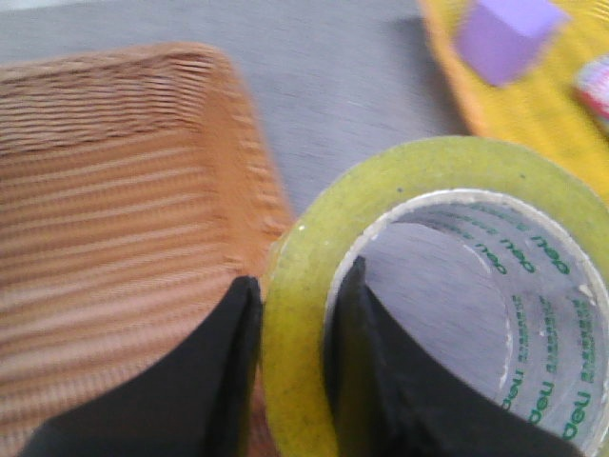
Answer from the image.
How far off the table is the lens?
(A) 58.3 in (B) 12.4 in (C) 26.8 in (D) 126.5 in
(B) 12.4 in
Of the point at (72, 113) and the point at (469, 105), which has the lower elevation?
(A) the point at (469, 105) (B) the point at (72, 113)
(B) the point at (72, 113)
